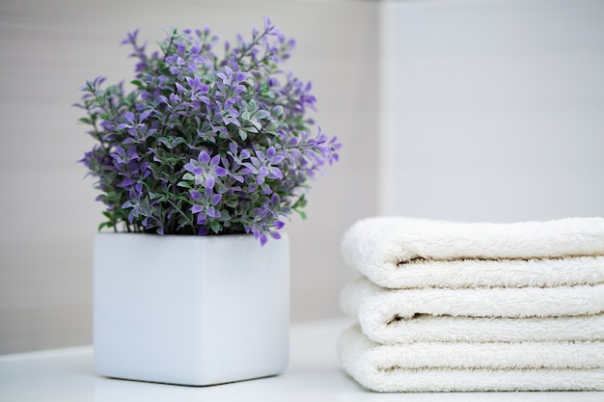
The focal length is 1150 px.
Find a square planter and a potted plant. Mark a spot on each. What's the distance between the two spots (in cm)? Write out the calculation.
Square planter: at (190, 307), depth ≈ 69.2 cm
Potted plant: at (198, 206), depth ≈ 67.4 cm
Difference in the image plane ≈ 6.1 cm
Depth difference = 69.2 - 67.4 = 1.8 cm
Total distance = √(difference in the image plane² + depth difference²) = √(6.1² + 1.8²) = 6.4 cm
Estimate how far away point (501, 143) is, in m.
0.93
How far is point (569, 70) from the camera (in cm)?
86.9
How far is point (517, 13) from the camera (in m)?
0.92
